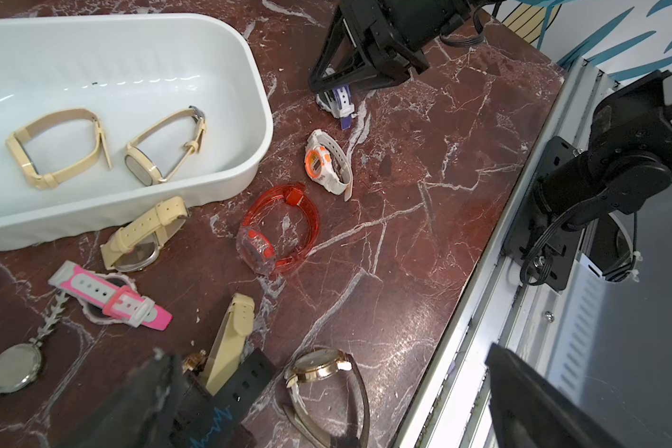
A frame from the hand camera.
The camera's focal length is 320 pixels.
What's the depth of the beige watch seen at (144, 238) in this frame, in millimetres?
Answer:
233 millimetres.
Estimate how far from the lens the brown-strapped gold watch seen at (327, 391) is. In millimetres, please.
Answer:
250 millimetres.
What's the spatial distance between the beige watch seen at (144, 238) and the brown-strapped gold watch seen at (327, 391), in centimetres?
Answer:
17.7 centimetres.
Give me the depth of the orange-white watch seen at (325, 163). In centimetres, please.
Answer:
30.3 centimetres.
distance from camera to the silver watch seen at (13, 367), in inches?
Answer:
8.1 inches.
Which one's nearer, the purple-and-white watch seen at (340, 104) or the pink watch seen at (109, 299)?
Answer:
The pink watch.
